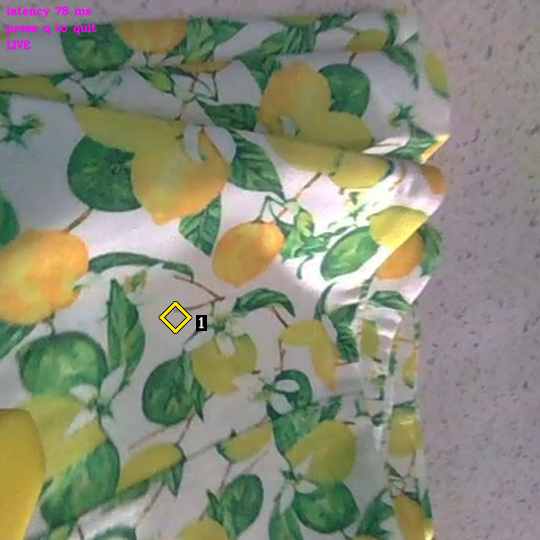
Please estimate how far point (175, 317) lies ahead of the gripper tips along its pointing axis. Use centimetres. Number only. 6.6
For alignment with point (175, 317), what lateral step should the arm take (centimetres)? 4.4 to the left
